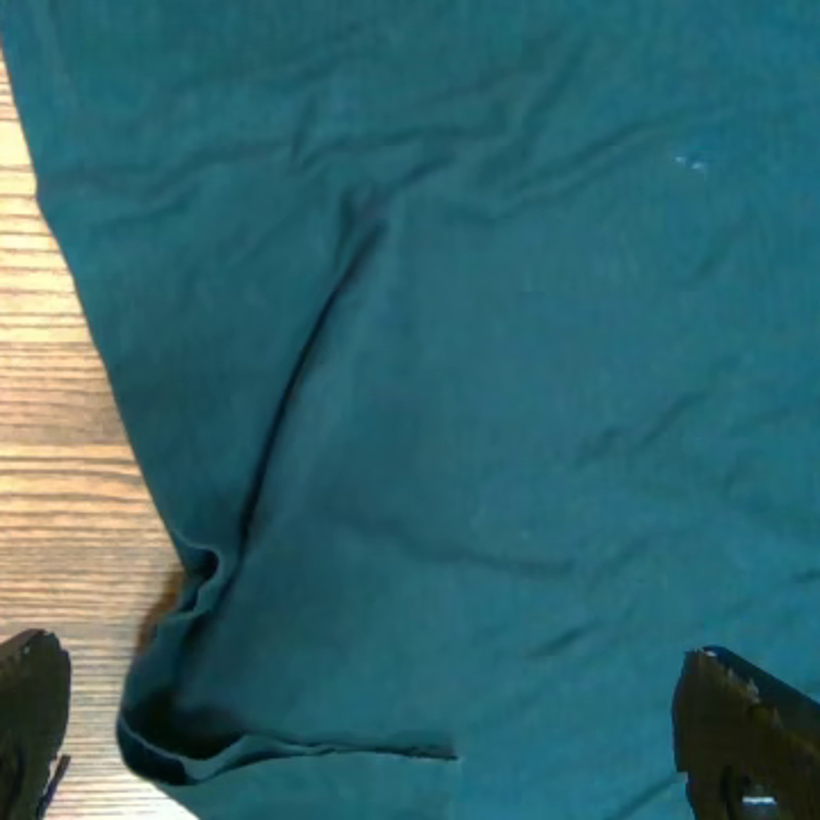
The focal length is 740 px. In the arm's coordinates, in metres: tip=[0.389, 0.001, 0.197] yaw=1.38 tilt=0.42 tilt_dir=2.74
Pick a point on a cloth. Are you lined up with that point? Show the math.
Cloth: at (591, 288)
Where the gripper would land: (326, 472)
Error right in the picture ≈ 0.108 m
Error up in the picture ≈ 0.076 m
Picture right, in the arm's axes = (cos(yaw), sin(yaw)) = (cos(1.38), sin(1.38)) = (0.190, 0.982)
Picture up, in the arm's axes = (-sin(yaw), cos(yaw)) = (-0.982, 0.190)
Move = error right * picture right + error up * picture up = 0.108 * (0.190, 0.982) + 0.076 * (-0.982, 0.190) = (-0.054, 0.120) m
New position = tip + move = (0.389, 0.001) + (-0.054, 0.120) = (0.335, 0.121) m
Length of the move = sqrt((-0.054)^2 + 0.120^2) = 0.132 m
Lined up (within 0.02 m)? 0.132 >= 0.02, so no
